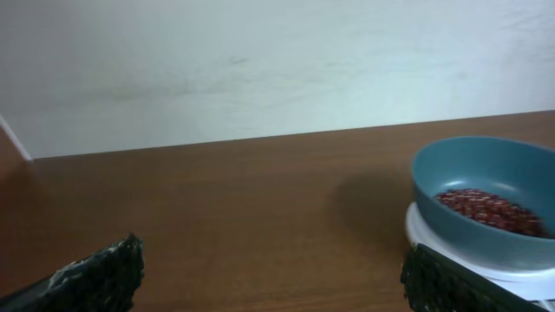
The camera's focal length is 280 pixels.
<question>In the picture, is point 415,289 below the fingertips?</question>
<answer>Yes.</answer>
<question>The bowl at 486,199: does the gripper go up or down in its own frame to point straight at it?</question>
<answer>Go down.</answer>
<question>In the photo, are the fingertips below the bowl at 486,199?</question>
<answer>Yes.</answer>
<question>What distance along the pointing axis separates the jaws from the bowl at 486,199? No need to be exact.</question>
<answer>21 centimetres along the approach axis.</answer>
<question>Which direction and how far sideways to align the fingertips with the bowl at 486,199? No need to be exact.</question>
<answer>Around 25 centimetres to the right.</answer>
